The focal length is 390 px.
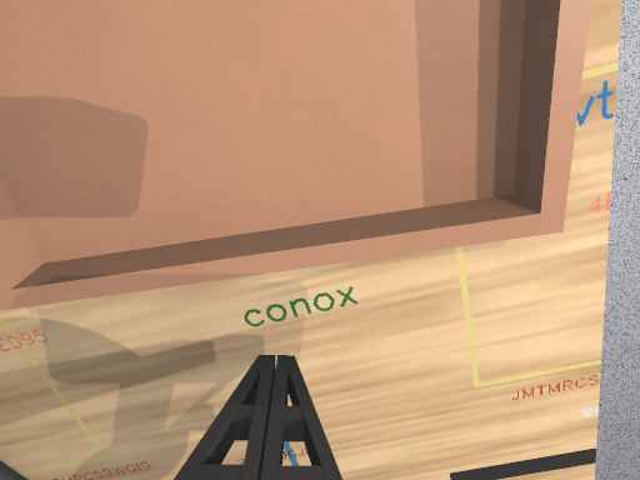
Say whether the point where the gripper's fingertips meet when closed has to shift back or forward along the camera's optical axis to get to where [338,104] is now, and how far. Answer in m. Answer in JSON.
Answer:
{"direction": "back", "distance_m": 0.019}

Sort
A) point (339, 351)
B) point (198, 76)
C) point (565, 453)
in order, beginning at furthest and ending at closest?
point (565, 453)
point (339, 351)
point (198, 76)

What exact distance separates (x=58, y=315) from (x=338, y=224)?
0.294 feet

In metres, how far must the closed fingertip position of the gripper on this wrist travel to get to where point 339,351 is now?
0.024

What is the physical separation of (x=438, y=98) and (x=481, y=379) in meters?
0.093

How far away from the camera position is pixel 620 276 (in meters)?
1.155

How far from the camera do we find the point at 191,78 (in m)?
0.087

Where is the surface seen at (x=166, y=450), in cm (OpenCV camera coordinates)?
(-5.6, 7.8, 14.5)

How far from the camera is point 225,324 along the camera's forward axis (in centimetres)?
12.0

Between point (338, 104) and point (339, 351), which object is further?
point (339, 351)

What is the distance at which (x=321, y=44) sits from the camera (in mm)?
84

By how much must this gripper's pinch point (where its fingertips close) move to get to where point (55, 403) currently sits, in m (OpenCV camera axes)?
(-0.078, 0.021, 0.025)

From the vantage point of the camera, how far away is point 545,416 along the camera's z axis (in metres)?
0.138

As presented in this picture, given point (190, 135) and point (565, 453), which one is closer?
point (190, 135)

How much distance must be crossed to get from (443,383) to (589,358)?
47 mm

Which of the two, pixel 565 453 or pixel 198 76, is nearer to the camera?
pixel 198 76

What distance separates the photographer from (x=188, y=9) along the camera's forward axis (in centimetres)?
8.1

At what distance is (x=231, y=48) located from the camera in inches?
3.32

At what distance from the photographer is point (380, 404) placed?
0.135 m

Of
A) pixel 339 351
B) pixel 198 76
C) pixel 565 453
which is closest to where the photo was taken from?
pixel 198 76

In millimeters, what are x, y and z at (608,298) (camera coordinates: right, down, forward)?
(870, 176, 1187)

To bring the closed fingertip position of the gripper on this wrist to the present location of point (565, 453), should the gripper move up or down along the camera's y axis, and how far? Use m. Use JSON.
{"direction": "down", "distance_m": 0.045}

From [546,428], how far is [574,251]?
2.83 inches

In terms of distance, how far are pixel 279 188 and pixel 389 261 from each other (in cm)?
3.8

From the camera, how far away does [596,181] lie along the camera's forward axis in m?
0.101

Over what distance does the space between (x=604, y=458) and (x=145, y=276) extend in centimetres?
199.2

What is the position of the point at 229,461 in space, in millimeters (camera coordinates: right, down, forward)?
(-34, 83, 148)
